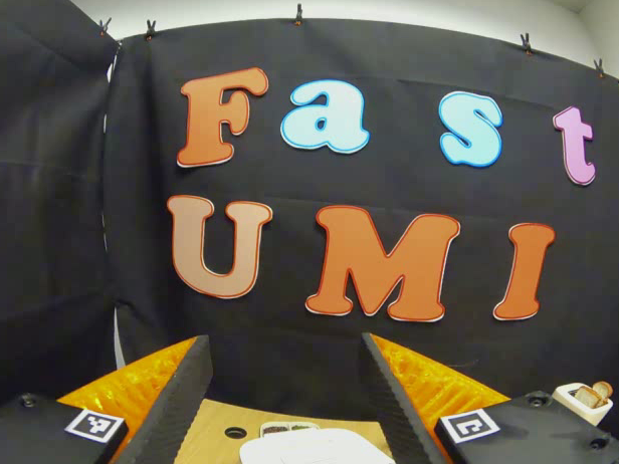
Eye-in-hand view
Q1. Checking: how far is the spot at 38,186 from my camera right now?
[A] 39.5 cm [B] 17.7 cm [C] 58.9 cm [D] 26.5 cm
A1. C

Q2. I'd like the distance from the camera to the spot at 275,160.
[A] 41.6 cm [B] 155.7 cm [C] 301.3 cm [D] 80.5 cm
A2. D

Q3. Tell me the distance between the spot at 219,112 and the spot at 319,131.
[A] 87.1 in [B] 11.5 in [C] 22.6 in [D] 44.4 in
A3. B

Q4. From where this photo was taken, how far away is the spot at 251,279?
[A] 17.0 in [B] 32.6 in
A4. B

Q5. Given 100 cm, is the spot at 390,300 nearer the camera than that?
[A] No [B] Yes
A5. B

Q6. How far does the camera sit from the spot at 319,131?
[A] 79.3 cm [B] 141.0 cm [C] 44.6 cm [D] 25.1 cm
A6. A

